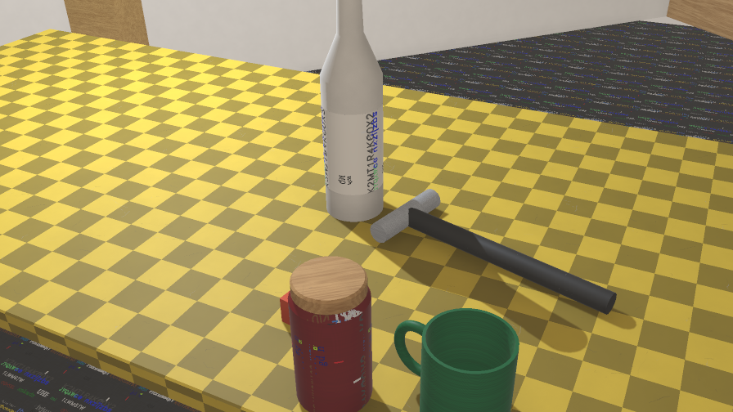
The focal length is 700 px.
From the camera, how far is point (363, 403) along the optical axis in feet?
2.040

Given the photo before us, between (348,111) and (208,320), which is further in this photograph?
(348,111)

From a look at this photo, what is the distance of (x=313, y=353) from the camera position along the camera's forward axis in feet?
1.893

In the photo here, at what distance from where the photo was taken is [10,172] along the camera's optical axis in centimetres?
103.1

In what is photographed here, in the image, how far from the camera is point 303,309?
0.562m

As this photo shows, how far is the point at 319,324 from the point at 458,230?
1.047ft

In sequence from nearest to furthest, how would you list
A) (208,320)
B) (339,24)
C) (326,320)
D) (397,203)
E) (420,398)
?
(326,320) → (420,398) → (208,320) → (339,24) → (397,203)

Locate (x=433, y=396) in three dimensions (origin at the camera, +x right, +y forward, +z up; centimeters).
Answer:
(5.6, 58.2, -15.9)

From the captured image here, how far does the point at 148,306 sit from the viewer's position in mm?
760

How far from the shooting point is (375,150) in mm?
860

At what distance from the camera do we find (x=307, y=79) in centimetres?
133.7

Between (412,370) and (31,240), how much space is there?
52.9 cm

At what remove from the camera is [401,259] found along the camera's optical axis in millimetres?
827

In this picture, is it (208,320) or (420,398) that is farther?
(208,320)

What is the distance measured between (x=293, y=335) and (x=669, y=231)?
20.78 inches

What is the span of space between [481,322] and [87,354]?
0.404 meters

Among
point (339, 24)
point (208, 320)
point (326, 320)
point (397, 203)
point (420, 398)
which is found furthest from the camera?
point (397, 203)

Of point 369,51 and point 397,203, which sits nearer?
point 369,51

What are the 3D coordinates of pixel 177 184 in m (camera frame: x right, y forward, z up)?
(-0.270, 0.992, 0.031)

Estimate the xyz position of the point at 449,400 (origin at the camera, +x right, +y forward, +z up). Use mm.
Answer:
(68, 570, -159)

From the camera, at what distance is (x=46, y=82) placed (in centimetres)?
134.3

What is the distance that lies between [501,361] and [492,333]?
0.089 ft

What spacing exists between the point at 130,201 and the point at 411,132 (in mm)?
448
